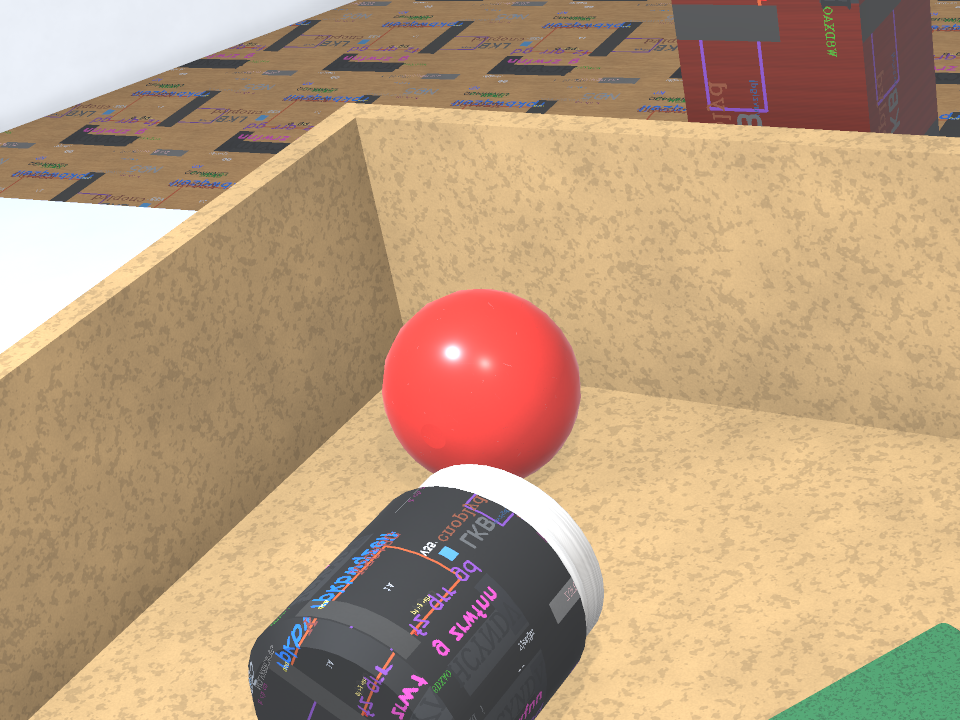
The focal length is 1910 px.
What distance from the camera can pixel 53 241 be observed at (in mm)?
1043

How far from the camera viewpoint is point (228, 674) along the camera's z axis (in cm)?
66.8

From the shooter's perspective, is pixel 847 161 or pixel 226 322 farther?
pixel 226 322

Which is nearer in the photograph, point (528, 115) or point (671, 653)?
point (671, 653)

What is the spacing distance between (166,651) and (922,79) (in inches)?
14.13

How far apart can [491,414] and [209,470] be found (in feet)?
0.38

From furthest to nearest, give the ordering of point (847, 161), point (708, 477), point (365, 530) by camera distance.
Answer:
point (708, 477) > point (847, 161) > point (365, 530)

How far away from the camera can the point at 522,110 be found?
9.713 ft

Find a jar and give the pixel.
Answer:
(438,610)

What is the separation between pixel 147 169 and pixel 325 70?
1.354 ft

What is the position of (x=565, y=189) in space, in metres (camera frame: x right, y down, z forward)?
(0.034, -0.067, 0.749)

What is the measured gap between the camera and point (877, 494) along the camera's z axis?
69.1cm

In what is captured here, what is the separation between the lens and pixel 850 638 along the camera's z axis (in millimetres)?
624

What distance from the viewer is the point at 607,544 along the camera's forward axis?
69.5 cm

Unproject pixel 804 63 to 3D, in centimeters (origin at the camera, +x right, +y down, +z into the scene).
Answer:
(11.8, -10.8, 69.5)

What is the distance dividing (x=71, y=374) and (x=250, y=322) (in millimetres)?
98

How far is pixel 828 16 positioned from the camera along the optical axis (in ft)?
2.23

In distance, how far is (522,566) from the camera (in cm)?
57.8
